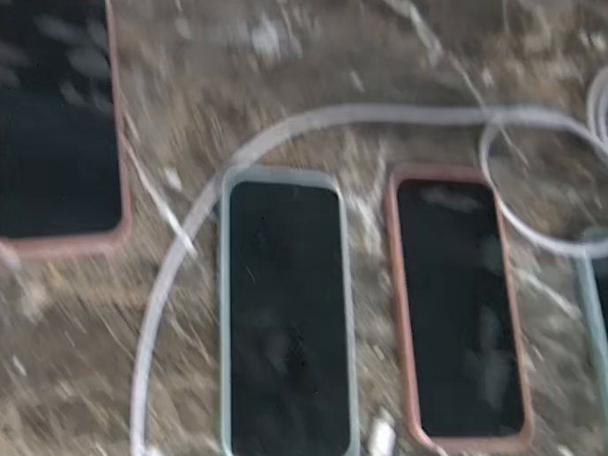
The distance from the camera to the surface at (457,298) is 38.2 centimeters.
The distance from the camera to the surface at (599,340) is 41.2 centimeters.
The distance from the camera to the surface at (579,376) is 41.3 centimeters.
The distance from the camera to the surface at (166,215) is 32.7 centimeters.
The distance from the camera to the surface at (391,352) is 36.5 centimeters.
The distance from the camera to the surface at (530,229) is 42.6 centimeters.
